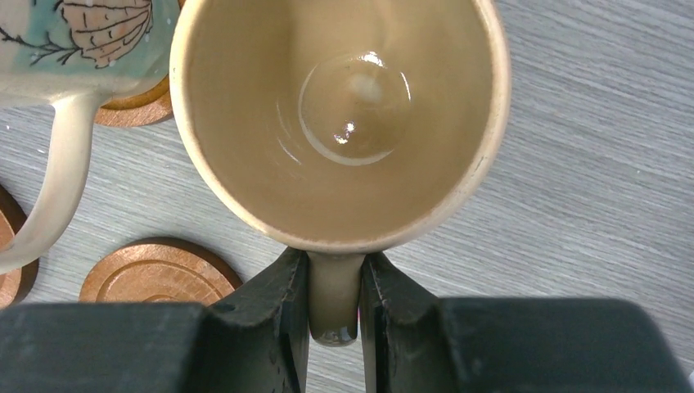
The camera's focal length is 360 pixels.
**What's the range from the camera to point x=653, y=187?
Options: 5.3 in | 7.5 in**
7.5 in

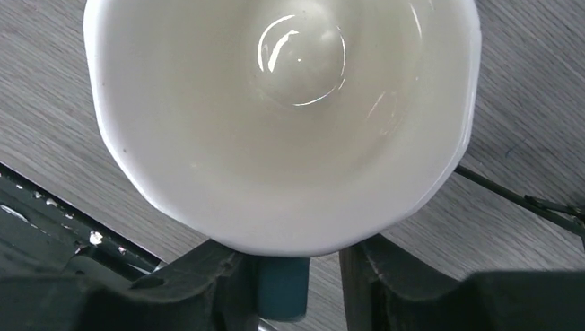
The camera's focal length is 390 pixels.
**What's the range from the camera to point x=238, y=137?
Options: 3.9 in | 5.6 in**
3.9 in

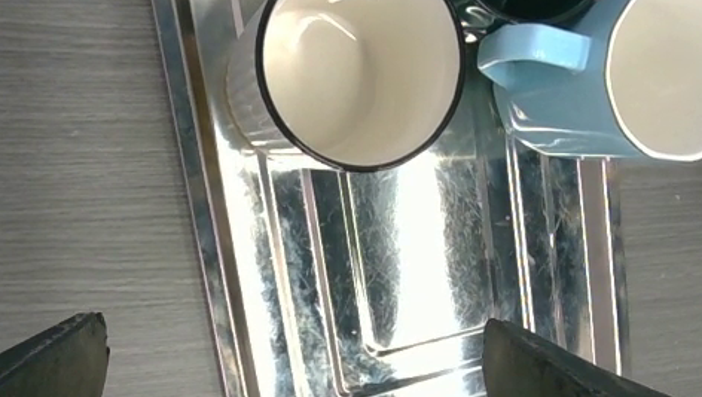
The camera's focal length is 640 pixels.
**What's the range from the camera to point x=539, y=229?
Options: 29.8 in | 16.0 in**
16.0 in

